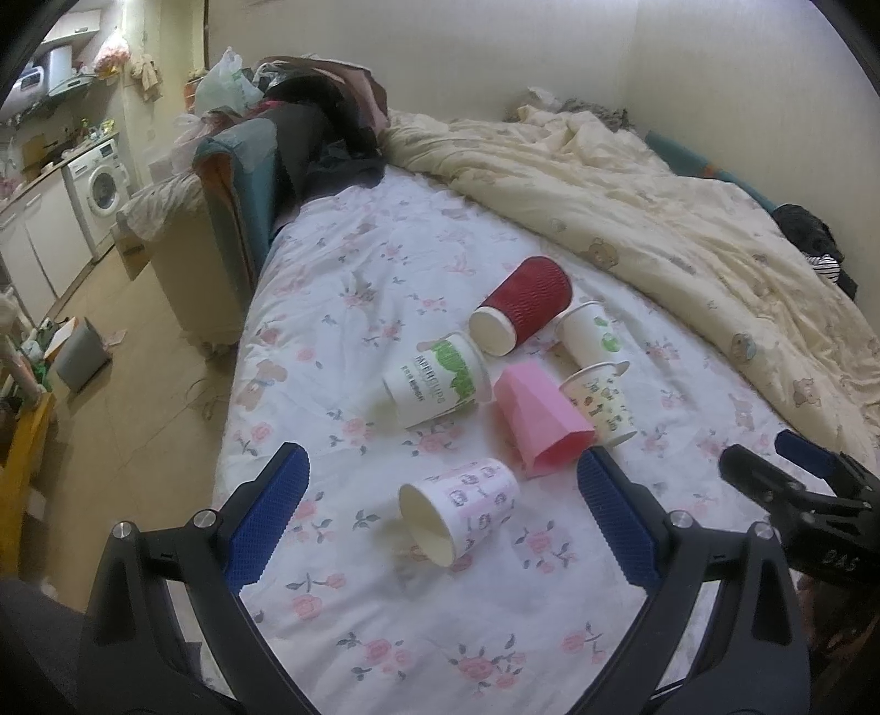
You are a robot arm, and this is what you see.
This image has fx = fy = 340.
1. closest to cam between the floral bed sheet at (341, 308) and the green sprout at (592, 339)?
green sprout
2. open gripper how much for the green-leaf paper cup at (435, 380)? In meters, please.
0.060
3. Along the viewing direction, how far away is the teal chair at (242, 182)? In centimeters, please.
36.9
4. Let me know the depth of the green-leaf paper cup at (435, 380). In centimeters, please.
28.5
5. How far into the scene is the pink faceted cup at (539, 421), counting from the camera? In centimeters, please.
26.9
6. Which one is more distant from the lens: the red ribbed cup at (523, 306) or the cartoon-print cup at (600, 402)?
red ribbed cup
